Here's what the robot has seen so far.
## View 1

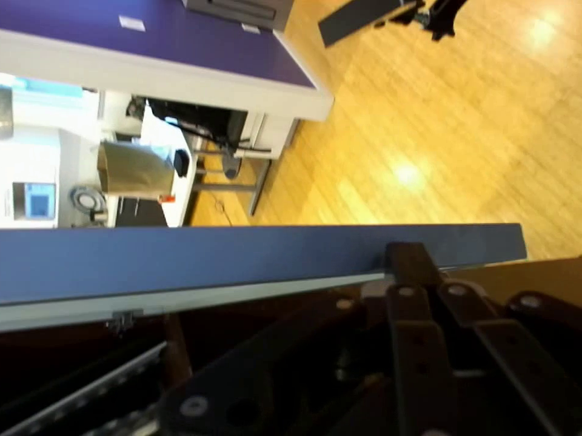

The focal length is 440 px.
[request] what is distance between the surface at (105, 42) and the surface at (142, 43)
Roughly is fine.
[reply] 0.2 metres.
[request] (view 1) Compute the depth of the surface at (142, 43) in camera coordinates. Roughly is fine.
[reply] 2.5 metres.
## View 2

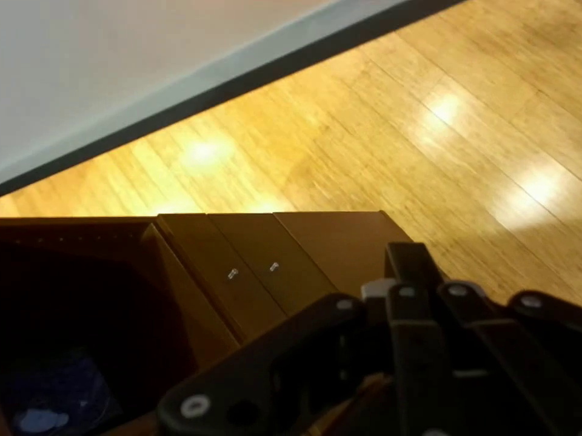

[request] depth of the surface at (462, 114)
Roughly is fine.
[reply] 1.6 metres.
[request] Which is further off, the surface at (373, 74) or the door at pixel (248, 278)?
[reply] The surface at (373, 74).
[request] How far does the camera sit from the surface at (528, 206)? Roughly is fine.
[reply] 1.5 metres.
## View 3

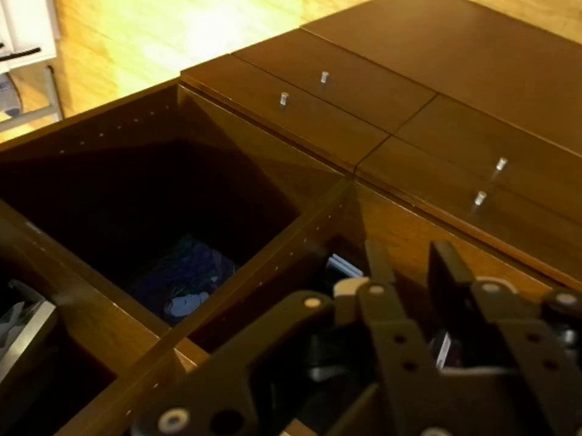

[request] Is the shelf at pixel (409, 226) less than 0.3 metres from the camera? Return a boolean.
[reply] False
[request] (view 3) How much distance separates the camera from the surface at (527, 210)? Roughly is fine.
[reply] 0.6 metres.
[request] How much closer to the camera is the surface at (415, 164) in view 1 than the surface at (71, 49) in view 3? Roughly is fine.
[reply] 0.7 metres.
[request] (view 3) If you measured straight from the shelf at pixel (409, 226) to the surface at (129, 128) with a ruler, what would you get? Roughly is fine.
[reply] 0.5 metres.
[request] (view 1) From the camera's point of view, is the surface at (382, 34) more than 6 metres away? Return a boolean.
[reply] False
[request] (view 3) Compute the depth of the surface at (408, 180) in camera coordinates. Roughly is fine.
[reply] 0.6 metres.
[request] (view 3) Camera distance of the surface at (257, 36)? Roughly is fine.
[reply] 2.0 metres.
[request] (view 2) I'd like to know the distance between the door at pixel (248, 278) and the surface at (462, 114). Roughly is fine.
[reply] 1.1 metres.
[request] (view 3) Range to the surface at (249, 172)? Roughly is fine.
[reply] 0.8 metres.
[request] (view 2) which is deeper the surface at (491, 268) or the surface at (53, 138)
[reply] The surface at (491, 268).
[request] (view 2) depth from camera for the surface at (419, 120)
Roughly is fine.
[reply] 1.7 metres.
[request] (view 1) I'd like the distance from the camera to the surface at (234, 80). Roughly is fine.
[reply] 2.6 metres.
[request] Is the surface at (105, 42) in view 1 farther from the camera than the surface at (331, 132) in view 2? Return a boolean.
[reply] True
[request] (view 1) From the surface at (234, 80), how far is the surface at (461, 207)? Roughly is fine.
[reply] 1.5 metres.
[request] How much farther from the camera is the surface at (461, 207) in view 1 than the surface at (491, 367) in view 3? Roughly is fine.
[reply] 1.9 metres.
